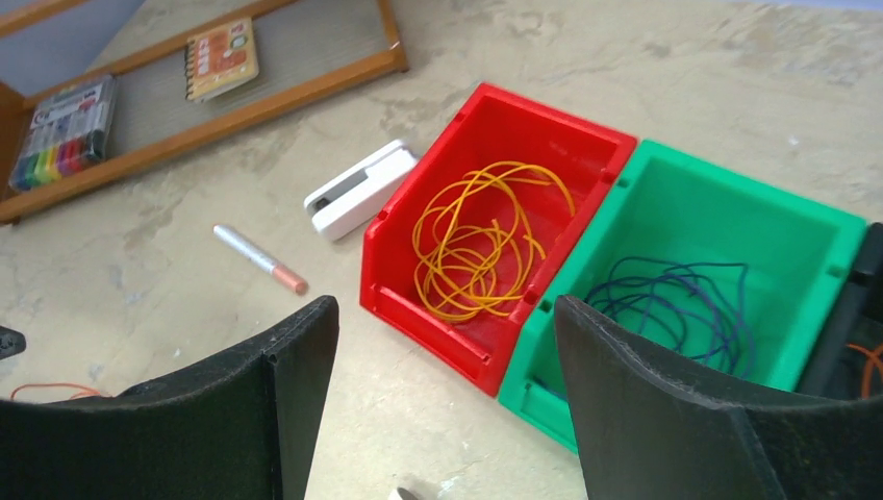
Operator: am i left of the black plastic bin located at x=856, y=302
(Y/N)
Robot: Y
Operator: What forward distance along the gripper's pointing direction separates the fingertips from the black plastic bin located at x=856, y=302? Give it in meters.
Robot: approx. 0.03 meters
